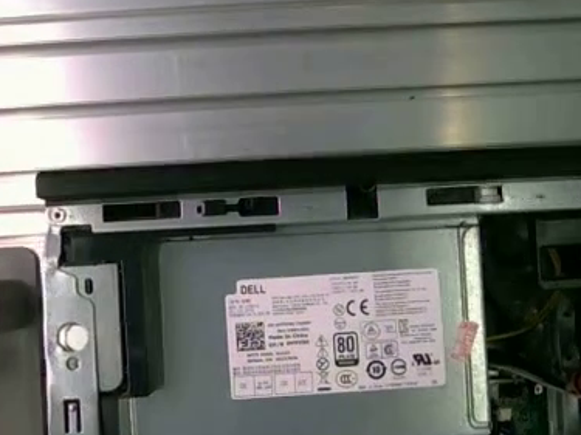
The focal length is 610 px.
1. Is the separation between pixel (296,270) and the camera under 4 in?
nope
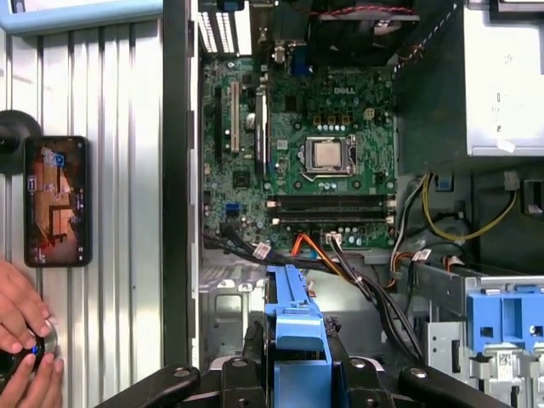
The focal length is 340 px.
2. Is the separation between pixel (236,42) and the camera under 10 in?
nope
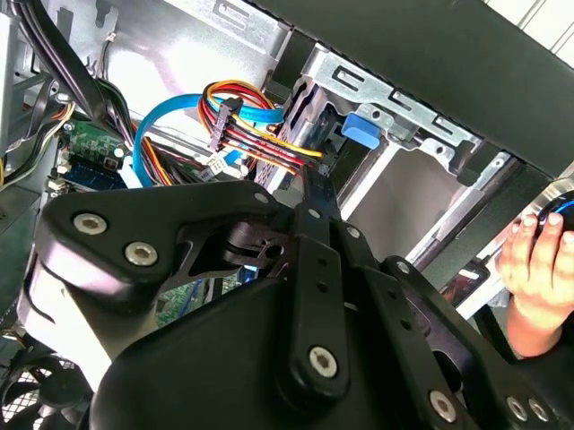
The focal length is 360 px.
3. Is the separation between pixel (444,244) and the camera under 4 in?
nope
